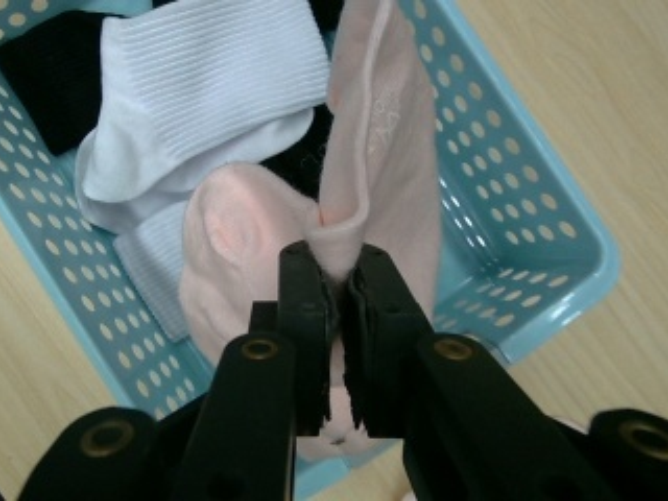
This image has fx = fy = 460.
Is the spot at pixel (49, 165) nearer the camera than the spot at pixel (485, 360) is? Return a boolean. false
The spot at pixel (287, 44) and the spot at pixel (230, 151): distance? 6.1 centimetres
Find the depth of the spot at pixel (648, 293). 29.0 centimetres
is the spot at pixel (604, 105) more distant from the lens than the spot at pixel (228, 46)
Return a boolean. true
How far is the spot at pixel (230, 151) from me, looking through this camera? 24.1 centimetres
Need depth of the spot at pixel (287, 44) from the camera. 22.8 centimetres
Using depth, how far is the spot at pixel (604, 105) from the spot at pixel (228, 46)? 22.7 centimetres
